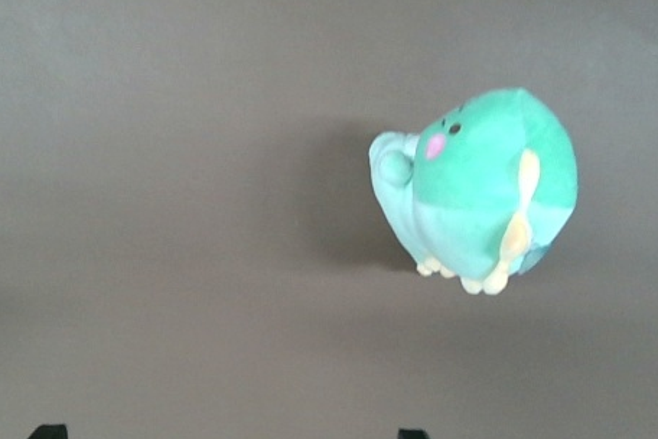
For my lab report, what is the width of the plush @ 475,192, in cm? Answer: Roughly 11.3 cm.
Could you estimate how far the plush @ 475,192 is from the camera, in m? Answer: Roughly 0.344 m.
